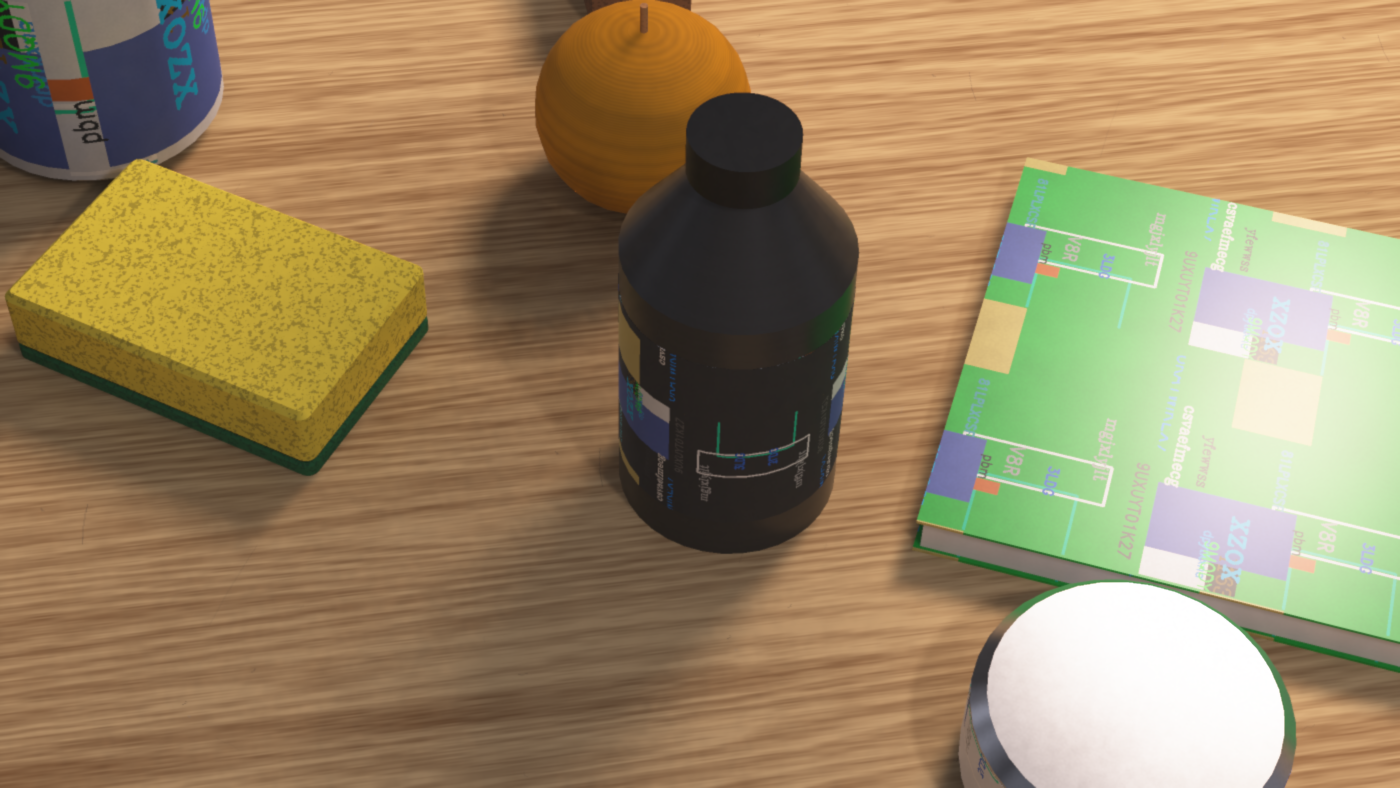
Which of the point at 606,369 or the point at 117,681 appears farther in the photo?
the point at 606,369

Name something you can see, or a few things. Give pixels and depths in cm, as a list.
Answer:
- bottle (734, 334): 59.5 cm

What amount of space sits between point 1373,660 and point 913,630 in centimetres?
13.0

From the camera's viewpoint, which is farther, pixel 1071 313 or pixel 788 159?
pixel 1071 313

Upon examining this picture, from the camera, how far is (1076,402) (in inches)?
27.14

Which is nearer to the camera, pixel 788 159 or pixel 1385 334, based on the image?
pixel 788 159

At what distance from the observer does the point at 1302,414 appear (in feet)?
2.26

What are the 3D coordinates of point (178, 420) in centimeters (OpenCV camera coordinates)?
(-15.8, 0.8, 69.1)

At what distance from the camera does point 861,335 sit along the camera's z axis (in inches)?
28.51

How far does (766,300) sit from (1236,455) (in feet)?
0.56

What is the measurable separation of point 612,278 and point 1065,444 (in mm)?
158

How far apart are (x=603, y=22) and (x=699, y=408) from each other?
163mm

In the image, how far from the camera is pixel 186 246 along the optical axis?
2.306 feet

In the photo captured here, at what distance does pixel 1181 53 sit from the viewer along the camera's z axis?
2.681 ft

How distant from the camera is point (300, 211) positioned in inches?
29.69

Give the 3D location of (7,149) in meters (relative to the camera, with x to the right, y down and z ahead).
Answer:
(-0.228, -0.080, 0.752)

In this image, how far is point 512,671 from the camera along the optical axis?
638 mm

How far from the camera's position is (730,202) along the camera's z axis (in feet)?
1.91
